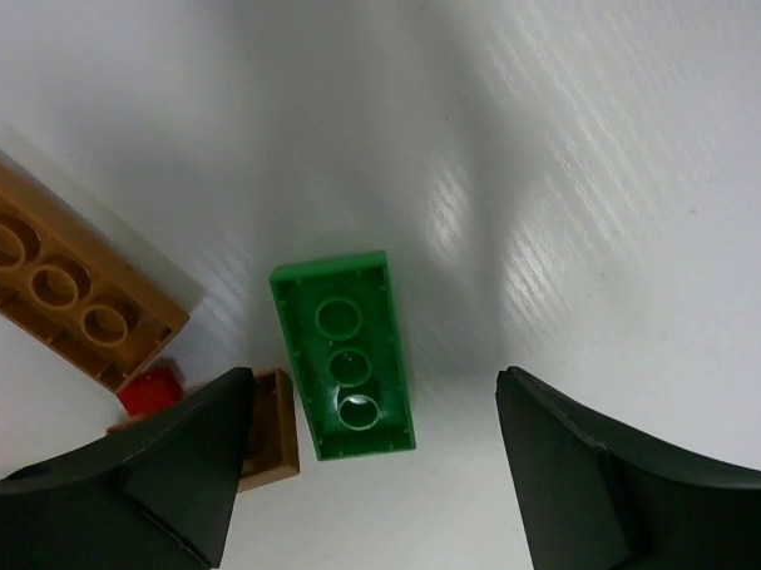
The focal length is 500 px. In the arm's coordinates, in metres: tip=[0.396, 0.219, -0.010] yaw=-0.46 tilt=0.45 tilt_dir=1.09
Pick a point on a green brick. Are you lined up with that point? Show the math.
Green brick: pixel (345, 357)
Where the gripper would land: (373, 378)
Gap right in the picture: about -0.008 m
Gap up in the picture: about 0.007 m
Picture right, in the arm's axes = (cos(yaw), sin(yaw)) = (cos(-0.46), sin(-0.46)) = (0.896, -0.444)
Picture up, in the arm's axes = (-sin(yaw), cos(yaw)) = (0.444, 0.896)
Move = gap right * picture right + gap up * picture up = -0.008 * (0.896, -0.444) + 0.007 * (0.444, 0.896) = (-0.004, 0.010) m
Goal = tip + move = (0.396, 0.219) + (-0.004, 0.010) = (0.392, 0.229) m
Distance to move = sqrt((-0.004)^2 + 0.010^2) = 0.011 m
Lined up (within 0.02 m)? 0.011 < 0.02, so yes
